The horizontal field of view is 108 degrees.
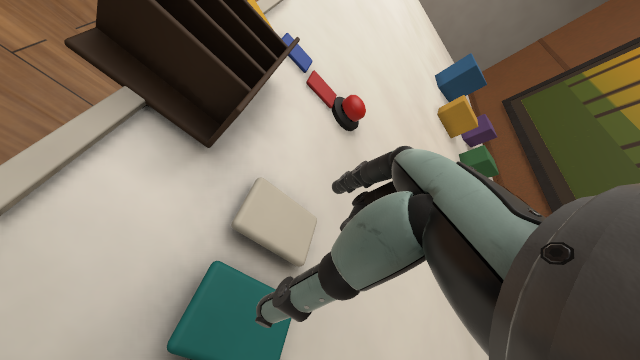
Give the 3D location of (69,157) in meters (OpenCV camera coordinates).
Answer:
(-0.188, -0.017, 0.177)

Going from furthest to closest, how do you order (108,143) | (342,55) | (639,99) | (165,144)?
1. (639,99)
2. (342,55)
3. (165,144)
4. (108,143)

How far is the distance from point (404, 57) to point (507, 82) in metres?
1.709

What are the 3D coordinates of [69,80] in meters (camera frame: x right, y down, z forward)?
(-1.004, -0.399, 0.944)

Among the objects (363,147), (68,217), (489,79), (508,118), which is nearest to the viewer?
(68,217)

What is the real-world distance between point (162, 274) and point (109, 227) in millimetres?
55

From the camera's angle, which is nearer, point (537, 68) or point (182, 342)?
point (182, 342)

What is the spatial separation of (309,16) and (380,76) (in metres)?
0.296

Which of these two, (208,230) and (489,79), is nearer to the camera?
(208,230)

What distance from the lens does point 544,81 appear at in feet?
5.953

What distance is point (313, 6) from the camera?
0.578m

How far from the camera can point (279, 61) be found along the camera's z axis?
0.272 m

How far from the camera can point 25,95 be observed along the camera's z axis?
843mm

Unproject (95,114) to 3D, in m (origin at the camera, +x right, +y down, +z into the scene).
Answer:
(-0.187, -0.055, 0.196)

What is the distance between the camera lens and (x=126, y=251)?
18.8cm

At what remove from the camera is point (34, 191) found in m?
0.165

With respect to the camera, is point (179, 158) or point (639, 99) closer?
point (179, 158)

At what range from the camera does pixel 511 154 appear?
1.667 metres

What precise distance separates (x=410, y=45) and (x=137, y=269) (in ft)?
4.678

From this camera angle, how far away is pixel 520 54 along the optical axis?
219.8 centimetres

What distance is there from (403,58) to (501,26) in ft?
11.079

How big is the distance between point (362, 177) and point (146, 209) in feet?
0.624

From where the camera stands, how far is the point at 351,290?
8.6 centimetres
